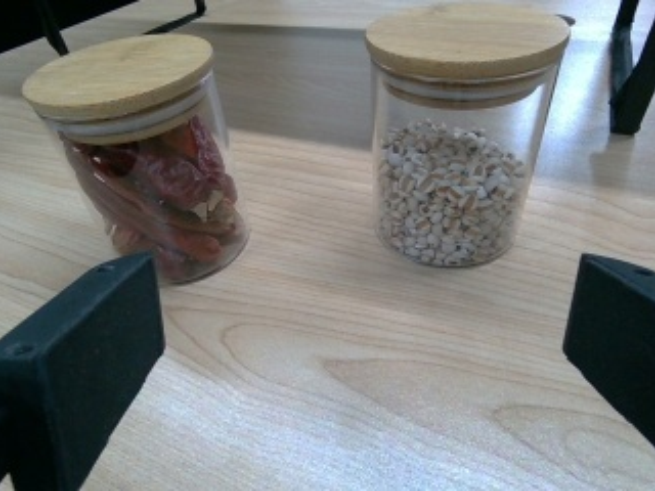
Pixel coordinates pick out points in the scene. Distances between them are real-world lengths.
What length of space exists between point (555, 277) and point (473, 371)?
6.3cm

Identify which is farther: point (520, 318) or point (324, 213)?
point (324, 213)

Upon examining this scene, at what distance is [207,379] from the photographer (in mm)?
164

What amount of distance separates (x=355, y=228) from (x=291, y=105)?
6.14 inches

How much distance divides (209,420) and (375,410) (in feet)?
0.186

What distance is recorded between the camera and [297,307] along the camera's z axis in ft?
0.615

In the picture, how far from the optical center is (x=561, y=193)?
9.22 inches

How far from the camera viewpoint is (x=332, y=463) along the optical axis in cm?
13.8

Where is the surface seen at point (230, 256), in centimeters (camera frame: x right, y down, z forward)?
(-4.5, 0.5, 20.8)

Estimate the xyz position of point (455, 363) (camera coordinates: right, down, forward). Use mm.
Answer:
(47, 43, 162)

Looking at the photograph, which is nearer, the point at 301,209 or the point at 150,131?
the point at 150,131

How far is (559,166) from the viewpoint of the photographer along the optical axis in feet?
0.828

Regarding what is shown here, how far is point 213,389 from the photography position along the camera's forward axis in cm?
16.0

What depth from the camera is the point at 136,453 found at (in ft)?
0.473

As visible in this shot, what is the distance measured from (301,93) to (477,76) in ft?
0.767

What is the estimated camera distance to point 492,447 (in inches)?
5.46

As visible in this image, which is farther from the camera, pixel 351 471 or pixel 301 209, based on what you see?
pixel 301 209
